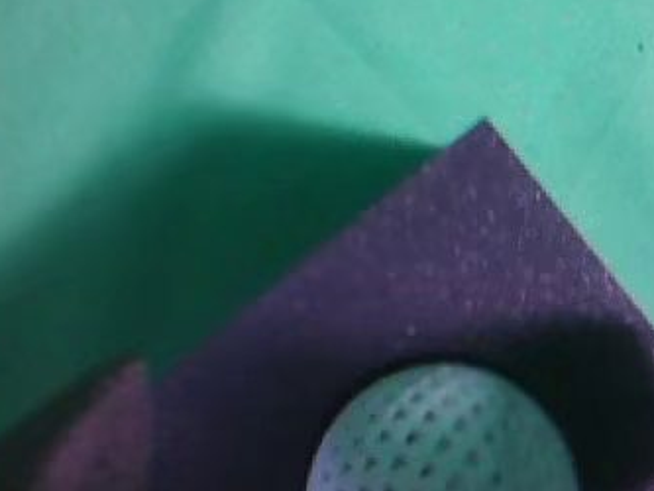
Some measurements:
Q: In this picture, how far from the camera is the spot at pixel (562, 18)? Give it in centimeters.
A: 20.4
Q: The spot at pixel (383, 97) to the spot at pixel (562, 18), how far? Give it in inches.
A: 1.7
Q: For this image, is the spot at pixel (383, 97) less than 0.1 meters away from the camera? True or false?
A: false
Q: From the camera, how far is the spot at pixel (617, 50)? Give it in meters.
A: 0.202
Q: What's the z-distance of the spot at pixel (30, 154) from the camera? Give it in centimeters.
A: 22.4
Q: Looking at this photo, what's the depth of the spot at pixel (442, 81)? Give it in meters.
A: 0.211
